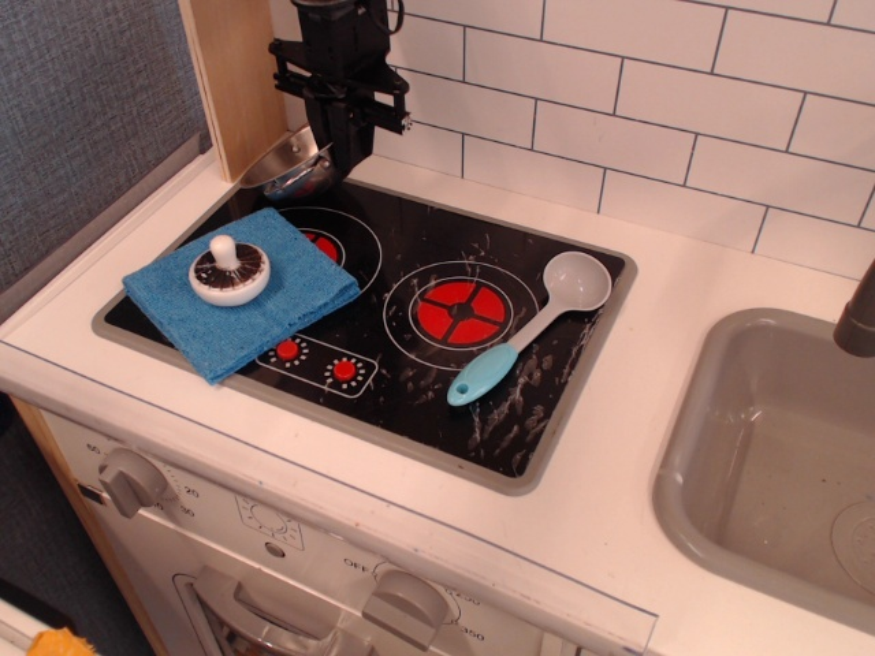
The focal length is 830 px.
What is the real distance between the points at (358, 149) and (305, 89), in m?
0.049
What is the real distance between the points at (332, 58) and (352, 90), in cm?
2.4
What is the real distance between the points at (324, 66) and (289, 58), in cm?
3.2
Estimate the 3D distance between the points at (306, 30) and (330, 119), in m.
0.060
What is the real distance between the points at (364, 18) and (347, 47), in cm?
1.9
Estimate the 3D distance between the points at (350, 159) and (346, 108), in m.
0.037
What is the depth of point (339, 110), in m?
0.487
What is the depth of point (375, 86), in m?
0.467
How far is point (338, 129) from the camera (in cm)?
49.8
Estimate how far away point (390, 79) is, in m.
0.472
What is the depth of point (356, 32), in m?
0.469
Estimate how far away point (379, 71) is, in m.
0.479
